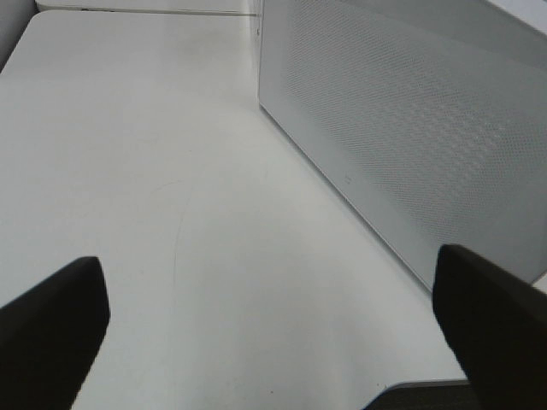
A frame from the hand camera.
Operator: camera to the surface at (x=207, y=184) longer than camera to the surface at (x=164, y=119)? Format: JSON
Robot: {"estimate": false}
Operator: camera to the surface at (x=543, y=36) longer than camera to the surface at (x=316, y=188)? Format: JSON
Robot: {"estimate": false}
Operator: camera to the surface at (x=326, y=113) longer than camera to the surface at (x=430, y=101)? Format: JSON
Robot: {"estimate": true}
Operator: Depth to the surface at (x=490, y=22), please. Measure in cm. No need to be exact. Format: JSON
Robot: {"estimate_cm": 25}
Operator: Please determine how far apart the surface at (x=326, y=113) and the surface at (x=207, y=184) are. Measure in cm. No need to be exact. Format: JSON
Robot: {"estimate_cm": 15}
